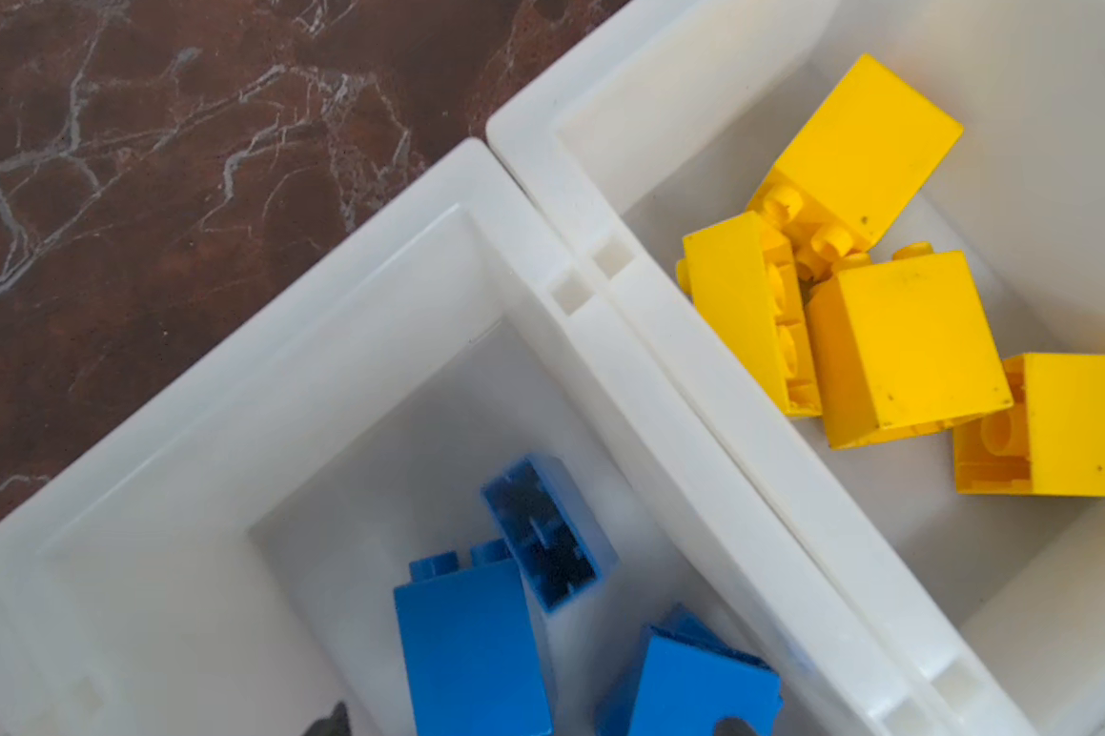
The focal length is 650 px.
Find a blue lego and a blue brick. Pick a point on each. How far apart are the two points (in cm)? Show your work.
Blue lego: pixel (555, 537), depth ≈ 15.5 cm
Blue brick: pixel (466, 620), depth ≈ 15.6 cm
Offset across the image ≈ 2.9 cm
Depth offset = 15.6 − 15.5 = 0.1 cm
Straight-line distance = √(offset across the image² + depth offset²) = √(2.9² + 0.1²) = 2.9 cm
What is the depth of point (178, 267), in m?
0.211
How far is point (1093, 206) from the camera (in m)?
0.153
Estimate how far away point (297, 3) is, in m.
0.220
